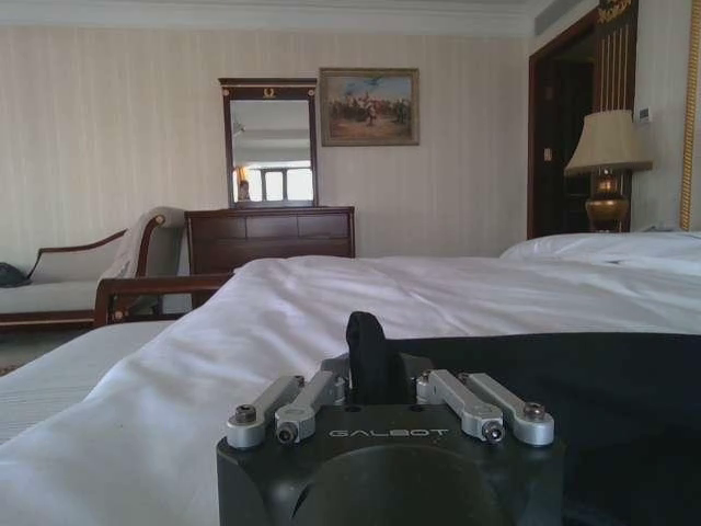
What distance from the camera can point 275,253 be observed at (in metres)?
3.042

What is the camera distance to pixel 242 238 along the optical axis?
300.6 centimetres

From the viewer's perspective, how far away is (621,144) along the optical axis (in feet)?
7.474

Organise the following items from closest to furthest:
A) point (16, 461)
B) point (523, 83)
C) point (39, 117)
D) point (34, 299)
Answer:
1. point (16, 461)
2. point (34, 299)
3. point (39, 117)
4. point (523, 83)

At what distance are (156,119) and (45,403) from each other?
305.7cm

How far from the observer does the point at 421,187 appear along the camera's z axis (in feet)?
11.872

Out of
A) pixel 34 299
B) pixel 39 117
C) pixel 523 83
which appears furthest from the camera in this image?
pixel 523 83

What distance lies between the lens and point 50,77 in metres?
3.181

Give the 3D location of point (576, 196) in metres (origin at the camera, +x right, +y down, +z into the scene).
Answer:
(1.856, -0.600, 3.573)

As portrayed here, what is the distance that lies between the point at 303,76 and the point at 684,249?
3043 millimetres

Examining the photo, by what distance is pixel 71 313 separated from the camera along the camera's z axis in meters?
2.645

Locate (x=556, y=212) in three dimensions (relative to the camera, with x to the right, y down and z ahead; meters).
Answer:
(1.700, -0.474, 3.592)

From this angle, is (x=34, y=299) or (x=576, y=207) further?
(x=576, y=207)

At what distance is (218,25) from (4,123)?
1742mm

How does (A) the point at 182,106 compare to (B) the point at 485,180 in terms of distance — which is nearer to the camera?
(A) the point at 182,106

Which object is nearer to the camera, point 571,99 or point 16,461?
point 16,461

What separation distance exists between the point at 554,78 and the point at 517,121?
41.6 cm

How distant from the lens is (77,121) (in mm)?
3233

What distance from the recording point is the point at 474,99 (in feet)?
11.836

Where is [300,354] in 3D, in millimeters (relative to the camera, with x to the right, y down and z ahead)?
(-52, 84, 425)

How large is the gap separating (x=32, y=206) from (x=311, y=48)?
8.095ft

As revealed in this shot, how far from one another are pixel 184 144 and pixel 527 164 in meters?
2.838

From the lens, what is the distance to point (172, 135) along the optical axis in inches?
131.15
